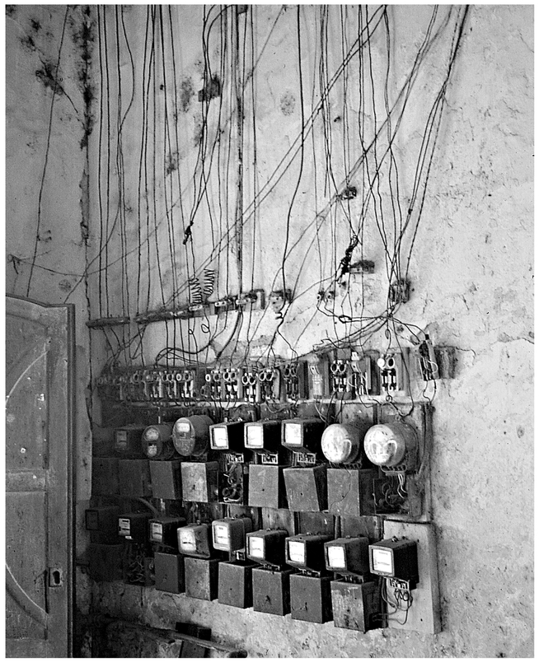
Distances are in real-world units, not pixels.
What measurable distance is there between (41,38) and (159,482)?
7.85 feet

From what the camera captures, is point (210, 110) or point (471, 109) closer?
point (471, 109)

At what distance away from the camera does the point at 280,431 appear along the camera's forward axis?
127 inches

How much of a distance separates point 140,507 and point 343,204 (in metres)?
1.80

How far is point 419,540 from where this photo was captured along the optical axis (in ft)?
9.41

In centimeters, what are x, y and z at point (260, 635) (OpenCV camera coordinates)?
(-4, 134, 338)

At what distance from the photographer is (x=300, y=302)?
3.34m

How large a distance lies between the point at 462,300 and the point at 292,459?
0.98 m

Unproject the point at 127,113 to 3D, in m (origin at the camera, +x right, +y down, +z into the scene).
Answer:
(-0.75, -1.15, 4.05)

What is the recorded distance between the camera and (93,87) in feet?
13.7

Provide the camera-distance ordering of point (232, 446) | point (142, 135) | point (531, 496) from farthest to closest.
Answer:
point (142, 135) > point (232, 446) > point (531, 496)

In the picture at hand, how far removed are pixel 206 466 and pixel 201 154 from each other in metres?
1.50

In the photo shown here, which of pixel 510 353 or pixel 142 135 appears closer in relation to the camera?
pixel 510 353

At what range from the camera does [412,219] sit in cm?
300

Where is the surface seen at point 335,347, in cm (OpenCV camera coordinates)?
(27, 7, 318)

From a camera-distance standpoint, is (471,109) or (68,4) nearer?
(471,109)

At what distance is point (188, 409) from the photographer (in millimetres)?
3668

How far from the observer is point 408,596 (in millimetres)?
2854

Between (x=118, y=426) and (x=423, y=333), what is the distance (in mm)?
1769

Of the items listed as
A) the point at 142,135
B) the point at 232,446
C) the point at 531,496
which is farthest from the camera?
the point at 142,135

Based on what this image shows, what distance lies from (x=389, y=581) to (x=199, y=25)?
8.86 ft

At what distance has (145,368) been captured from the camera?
3.85 m

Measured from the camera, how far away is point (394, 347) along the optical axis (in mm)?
3014
